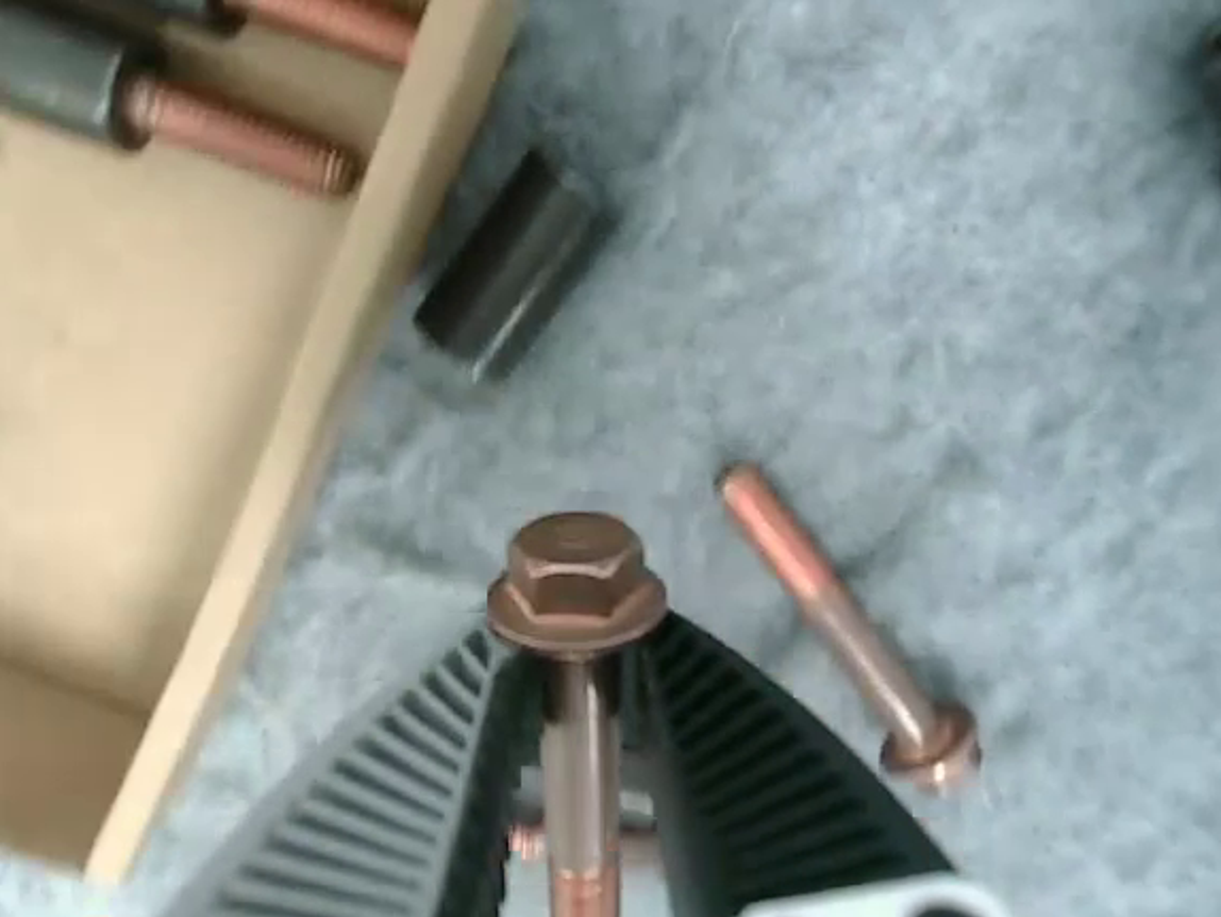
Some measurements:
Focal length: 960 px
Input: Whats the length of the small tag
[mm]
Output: not in view
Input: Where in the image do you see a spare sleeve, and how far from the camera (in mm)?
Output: 507,269, 150 millimeters
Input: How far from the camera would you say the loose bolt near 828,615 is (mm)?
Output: 184
